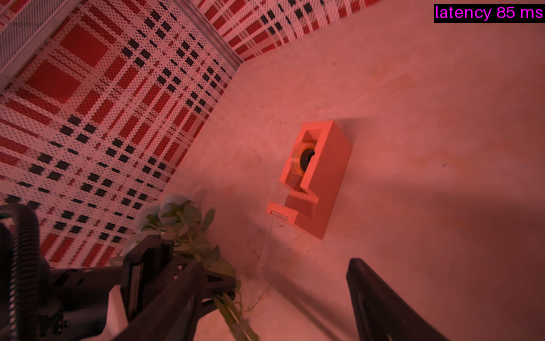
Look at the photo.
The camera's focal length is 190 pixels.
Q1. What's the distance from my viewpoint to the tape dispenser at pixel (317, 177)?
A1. 0.200 m

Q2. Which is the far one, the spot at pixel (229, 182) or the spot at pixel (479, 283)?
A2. the spot at pixel (229, 182)

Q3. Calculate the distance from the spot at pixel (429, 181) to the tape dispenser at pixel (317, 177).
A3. 0.102 m

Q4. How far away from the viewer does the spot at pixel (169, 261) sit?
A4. 0.215 m

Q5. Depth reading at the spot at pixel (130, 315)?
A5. 0.161 m

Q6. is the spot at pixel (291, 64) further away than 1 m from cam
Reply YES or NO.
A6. NO

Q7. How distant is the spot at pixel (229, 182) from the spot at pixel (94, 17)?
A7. 0.571 m

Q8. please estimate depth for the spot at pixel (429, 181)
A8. 0.177 m

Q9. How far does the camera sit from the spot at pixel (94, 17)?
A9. 0.509 m

